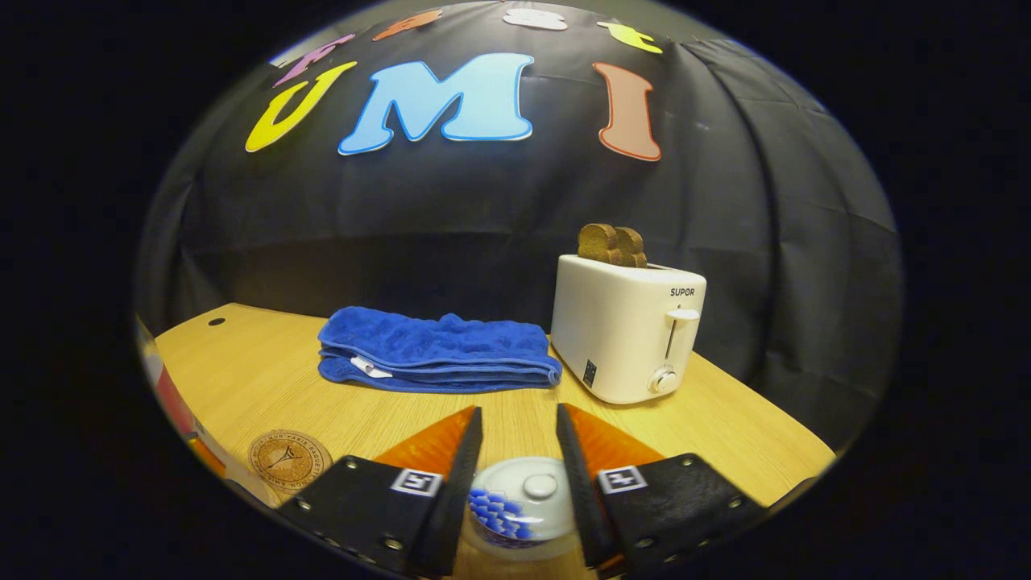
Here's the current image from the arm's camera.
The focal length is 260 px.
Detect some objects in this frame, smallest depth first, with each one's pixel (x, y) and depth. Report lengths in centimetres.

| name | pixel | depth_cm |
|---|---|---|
| white toaster | [627, 334] | 22.1 |
| blue towel | [371, 347] | 27.9 |

